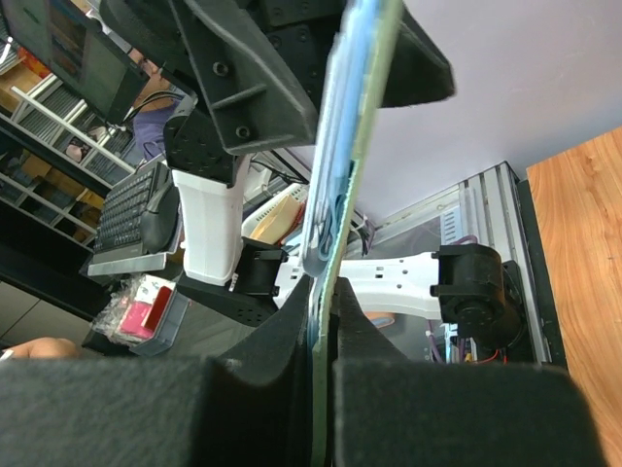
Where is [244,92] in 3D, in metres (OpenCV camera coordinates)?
(-0.029, -0.062, 0.186)

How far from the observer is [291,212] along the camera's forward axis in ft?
3.203

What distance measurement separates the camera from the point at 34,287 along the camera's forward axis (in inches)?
147.44

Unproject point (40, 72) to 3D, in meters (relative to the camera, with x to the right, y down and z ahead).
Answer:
(-2.403, -1.436, 3.890)

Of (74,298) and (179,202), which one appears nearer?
(179,202)

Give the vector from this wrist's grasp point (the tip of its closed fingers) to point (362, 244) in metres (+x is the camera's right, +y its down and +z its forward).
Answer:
(0.098, 0.004, 0.686)

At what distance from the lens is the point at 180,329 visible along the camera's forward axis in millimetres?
3506

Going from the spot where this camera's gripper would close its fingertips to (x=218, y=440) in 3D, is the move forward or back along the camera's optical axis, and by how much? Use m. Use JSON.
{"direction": "back", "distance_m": 0.112}

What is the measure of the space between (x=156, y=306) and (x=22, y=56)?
8.281ft

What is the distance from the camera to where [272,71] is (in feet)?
0.521

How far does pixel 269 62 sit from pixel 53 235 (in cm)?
468.0

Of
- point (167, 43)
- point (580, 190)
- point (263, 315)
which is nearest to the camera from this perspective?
point (167, 43)

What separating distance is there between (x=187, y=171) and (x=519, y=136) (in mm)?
532

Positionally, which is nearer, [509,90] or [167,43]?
[167,43]

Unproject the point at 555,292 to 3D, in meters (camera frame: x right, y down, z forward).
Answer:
(0.302, 0.073, 0.492)

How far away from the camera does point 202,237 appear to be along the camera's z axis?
433 millimetres

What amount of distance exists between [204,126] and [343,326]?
258mm

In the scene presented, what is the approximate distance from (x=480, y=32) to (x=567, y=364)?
0.431m

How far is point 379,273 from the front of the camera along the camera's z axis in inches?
18.25

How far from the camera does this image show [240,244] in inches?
18.93

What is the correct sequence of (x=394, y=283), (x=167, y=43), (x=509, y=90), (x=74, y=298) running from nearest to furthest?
(x=167, y=43) < (x=394, y=283) < (x=509, y=90) < (x=74, y=298)

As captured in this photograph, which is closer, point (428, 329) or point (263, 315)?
point (263, 315)

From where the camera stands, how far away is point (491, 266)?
0.430m

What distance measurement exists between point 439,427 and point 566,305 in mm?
537

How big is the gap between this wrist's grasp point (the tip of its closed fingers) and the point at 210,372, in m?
0.115

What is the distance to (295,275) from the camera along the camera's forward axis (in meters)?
0.501

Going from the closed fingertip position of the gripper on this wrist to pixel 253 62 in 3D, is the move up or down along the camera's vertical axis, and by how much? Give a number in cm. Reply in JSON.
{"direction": "up", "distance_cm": 8.6}
